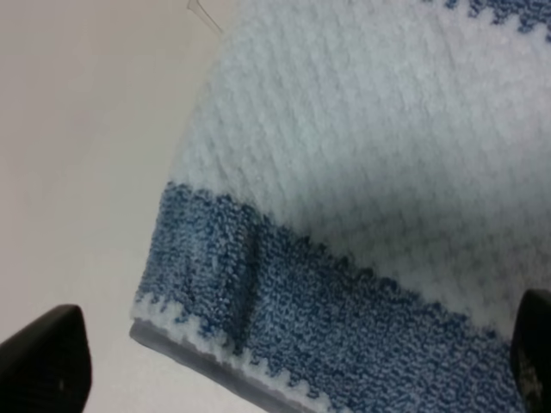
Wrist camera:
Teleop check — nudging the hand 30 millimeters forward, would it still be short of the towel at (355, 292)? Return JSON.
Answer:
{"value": true}
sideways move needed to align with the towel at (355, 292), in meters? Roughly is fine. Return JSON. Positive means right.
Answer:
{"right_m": 0.02}
